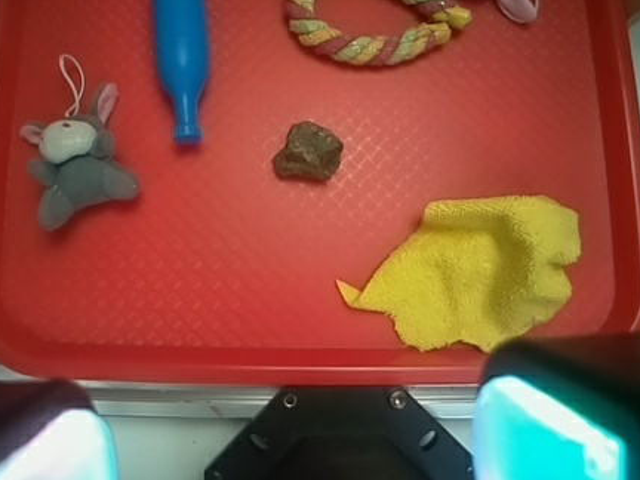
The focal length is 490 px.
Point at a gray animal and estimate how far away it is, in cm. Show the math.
Pixel: (77, 171)
Edge pixels: (28, 169), (113, 149)
Size in pixels = √((113 − 28)² + (169 − 149)²) = 87 px
True size ≈ 4.8 cm
Depth = focal length × true size / size in pixels = 490 × 4.8 / 87 = 27.0 cm
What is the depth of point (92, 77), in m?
0.308
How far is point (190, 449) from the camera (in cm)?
28.5
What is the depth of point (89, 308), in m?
0.291
